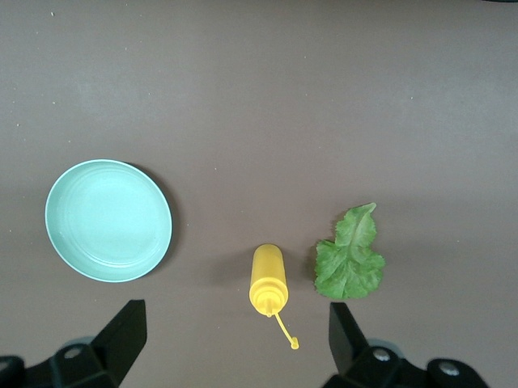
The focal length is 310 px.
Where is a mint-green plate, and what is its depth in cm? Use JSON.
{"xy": [108, 221], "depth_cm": 50.5}
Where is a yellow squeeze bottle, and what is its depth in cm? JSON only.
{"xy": [269, 288], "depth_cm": 37.1}
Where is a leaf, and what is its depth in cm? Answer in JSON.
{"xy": [348, 270], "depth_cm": 50.6}
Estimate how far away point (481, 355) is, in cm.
54.3
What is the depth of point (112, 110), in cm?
47.8
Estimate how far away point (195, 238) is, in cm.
51.3
